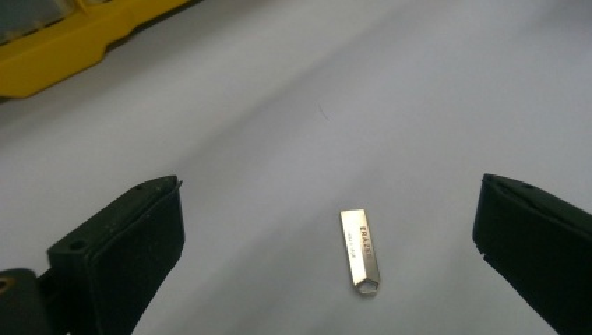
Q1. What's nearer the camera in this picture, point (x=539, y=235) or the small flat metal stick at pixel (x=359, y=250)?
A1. Point (x=539, y=235).

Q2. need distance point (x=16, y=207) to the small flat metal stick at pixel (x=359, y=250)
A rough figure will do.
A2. 17 centimeters.

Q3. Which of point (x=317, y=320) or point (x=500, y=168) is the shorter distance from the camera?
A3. Point (x=317, y=320).

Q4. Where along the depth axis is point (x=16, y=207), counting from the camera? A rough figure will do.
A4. 15 centimeters.

